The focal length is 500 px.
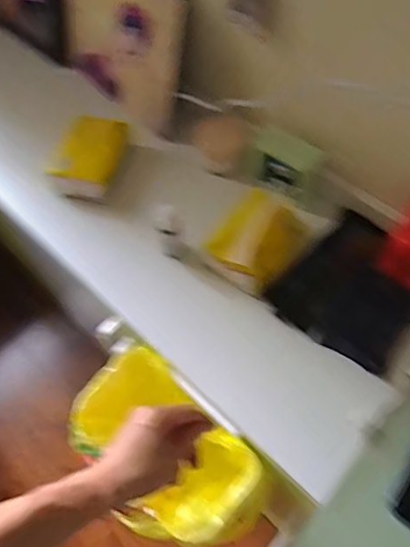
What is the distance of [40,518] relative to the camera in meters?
0.452

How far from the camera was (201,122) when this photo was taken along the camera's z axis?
803mm

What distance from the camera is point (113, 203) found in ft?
2.759

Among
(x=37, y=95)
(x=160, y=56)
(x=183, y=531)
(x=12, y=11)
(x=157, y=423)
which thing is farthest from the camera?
(x=37, y=95)

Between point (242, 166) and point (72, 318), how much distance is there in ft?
2.847

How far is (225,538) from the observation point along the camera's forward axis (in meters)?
0.708

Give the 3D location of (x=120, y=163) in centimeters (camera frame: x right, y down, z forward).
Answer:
(-14.2, -18.5, 82.9)

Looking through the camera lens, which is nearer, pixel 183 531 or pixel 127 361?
pixel 183 531

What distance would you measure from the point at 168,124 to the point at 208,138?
0.248 feet

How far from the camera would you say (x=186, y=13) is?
0.699 meters

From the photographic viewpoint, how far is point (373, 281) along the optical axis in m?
0.691

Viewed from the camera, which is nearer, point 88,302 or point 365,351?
point 365,351

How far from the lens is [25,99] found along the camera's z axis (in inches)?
45.49

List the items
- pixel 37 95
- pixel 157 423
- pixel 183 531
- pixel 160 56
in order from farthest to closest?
pixel 37 95 > pixel 160 56 > pixel 183 531 > pixel 157 423

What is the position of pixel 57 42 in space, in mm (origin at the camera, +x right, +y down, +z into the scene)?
(-325, -507, 1063)

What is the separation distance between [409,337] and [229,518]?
12.72 inches

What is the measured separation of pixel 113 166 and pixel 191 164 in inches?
5.12

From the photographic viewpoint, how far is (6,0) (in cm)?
102.4

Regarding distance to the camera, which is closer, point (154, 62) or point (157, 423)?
point (157, 423)

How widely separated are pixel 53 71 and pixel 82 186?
0.494 m

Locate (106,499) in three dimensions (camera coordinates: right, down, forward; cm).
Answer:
(-9.0, 20.3, 48.2)

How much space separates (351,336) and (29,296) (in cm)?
102.4

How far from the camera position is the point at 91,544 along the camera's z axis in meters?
1.255
